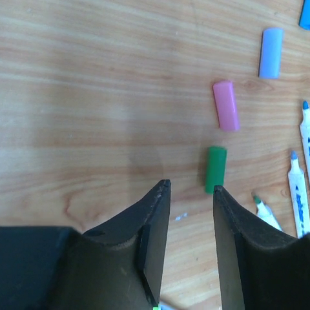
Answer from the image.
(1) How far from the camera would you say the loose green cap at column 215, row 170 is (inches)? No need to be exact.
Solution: 6 inches
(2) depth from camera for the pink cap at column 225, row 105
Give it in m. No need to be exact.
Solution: 0.16 meters
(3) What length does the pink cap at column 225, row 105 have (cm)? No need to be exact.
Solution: 3 centimeters
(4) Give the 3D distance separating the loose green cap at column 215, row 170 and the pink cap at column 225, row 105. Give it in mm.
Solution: 42 millimeters
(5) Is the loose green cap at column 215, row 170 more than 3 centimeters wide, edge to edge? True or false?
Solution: false
